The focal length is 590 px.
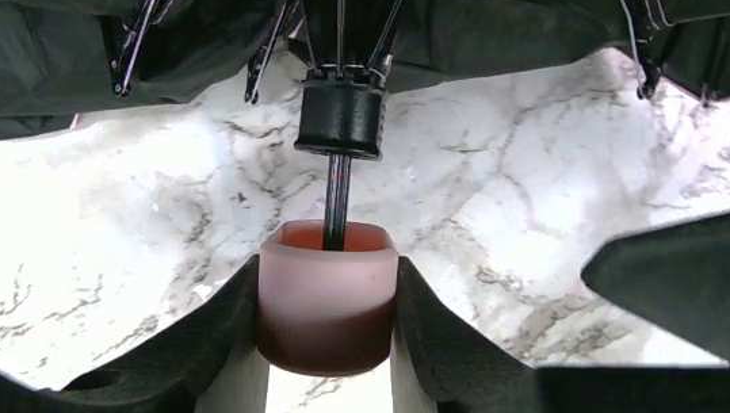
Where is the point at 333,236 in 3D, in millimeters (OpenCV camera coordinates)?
(-7, 7, 130)

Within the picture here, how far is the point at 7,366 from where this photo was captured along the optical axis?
0.24m

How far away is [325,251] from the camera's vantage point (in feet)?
0.39

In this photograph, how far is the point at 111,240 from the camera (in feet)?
0.85

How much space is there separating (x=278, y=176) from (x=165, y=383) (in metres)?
0.22

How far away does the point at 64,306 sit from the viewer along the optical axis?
25.2cm

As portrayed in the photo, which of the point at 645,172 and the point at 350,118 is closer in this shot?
the point at 350,118

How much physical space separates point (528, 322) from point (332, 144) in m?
0.24

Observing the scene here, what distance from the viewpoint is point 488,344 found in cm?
9.0

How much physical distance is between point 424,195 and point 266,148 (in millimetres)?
86

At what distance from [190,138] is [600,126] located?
23.5 cm

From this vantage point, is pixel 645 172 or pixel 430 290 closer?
pixel 430 290

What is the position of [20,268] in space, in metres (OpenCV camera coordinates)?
(-0.147, 0.027, 0.248)

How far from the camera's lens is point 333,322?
118mm

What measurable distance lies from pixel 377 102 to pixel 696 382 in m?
0.10

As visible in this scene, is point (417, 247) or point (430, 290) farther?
point (417, 247)

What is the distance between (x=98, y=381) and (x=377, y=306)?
0.197ft

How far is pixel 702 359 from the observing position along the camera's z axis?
364 mm

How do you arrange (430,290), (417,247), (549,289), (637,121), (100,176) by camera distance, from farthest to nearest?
1. (637,121)
2. (549,289)
3. (417,247)
4. (100,176)
5. (430,290)

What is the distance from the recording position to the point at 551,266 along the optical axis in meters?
0.33

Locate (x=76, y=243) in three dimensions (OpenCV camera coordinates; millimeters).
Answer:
(-126, 16, 255)

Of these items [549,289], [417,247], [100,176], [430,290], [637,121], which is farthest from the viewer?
[637,121]

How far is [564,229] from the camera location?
33.6 cm
